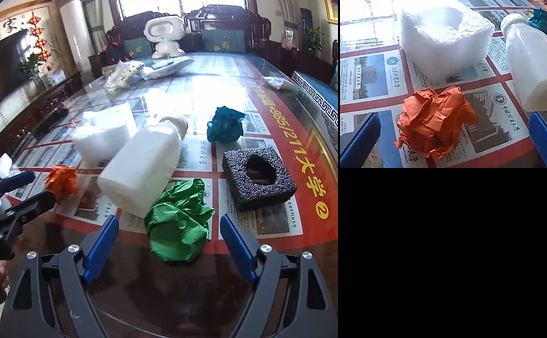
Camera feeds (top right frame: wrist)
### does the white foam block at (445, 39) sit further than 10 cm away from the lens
Yes

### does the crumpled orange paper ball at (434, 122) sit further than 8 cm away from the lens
Yes

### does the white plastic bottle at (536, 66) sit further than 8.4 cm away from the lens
Yes

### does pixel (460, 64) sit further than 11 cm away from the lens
Yes

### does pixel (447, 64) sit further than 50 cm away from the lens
No

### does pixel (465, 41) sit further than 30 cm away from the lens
No

